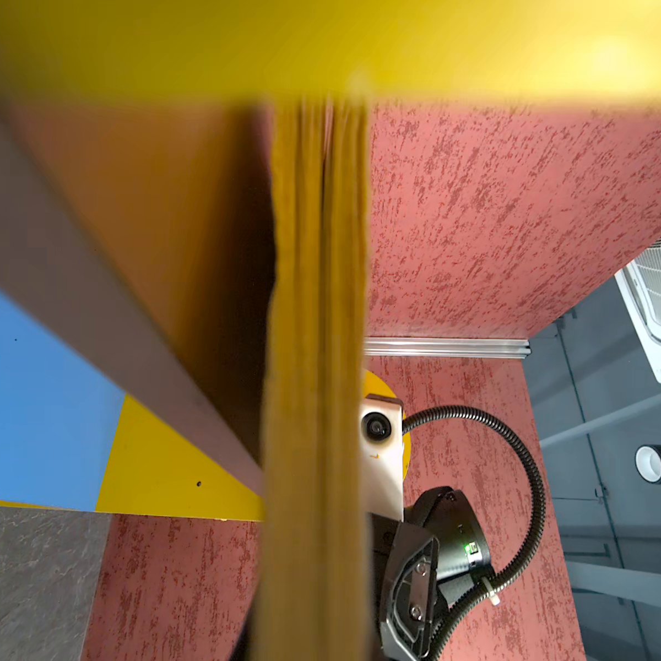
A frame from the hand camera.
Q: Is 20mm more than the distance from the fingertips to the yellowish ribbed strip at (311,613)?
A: No.
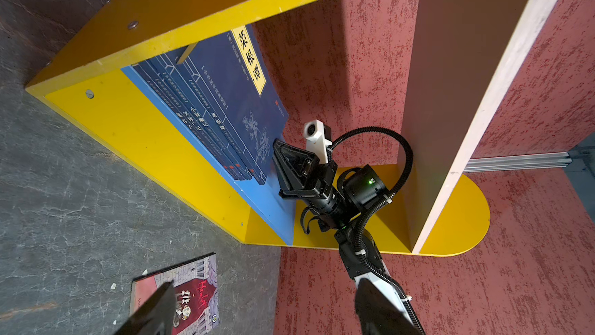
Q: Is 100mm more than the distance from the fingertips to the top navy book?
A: No.
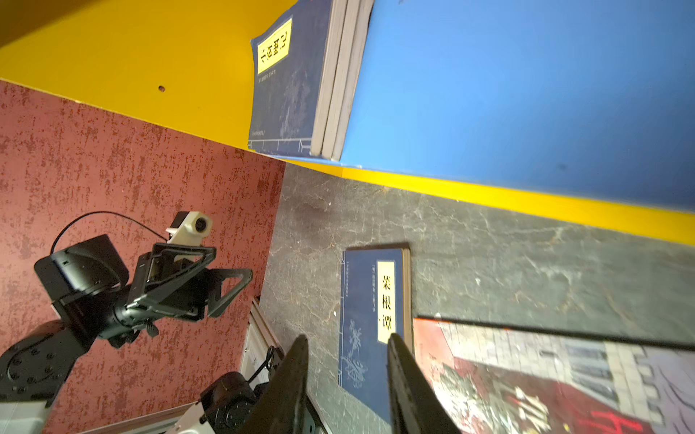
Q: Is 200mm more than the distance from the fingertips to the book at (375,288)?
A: No.
